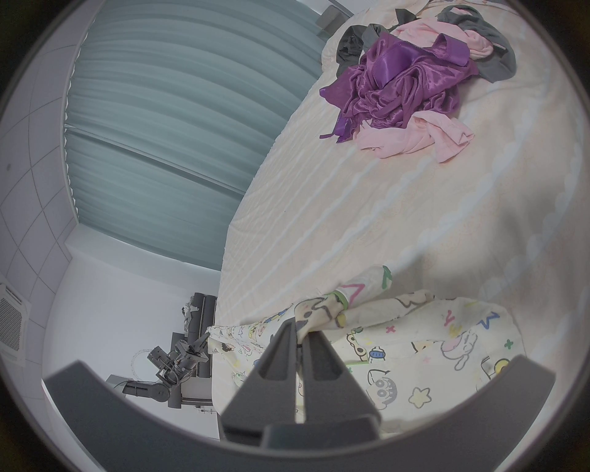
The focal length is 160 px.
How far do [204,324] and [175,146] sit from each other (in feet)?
6.893

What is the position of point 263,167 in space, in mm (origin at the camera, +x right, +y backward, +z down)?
(-207, -1004, -459)

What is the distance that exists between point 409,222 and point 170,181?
188.2 cm

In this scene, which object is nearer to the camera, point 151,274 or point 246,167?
point 246,167

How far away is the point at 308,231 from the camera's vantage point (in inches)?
12.74

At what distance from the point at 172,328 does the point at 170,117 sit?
2.536 metres

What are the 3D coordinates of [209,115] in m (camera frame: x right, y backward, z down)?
(-0.685, -0.998, -0.977)

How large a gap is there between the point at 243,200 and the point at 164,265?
6.171 feet

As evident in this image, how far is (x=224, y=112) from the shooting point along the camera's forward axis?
39.73 inches

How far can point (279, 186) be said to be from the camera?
0.578 m

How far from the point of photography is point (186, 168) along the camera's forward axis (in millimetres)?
1272

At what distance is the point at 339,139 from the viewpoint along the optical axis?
32.7cm

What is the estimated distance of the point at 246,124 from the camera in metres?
1.112

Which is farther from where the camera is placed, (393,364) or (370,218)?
(370,218)

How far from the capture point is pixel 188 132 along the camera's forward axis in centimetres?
105.6

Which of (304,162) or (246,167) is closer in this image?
(304,162)

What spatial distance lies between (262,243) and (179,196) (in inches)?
59.38

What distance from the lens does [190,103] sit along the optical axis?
2.925 ft

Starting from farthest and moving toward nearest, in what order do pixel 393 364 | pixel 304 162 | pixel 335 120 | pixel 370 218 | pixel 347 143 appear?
pixel 304 162 → pixel 335 120 → pixel 347 143 → pixel 370 218 → pixel 393 364

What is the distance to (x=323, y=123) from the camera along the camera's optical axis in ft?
1.400

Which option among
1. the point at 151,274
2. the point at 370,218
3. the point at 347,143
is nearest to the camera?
the point at 370,218

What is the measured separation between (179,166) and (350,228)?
5.517 feet

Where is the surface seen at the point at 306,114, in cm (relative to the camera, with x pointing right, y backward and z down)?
(5.7, -61.5, -55.4)
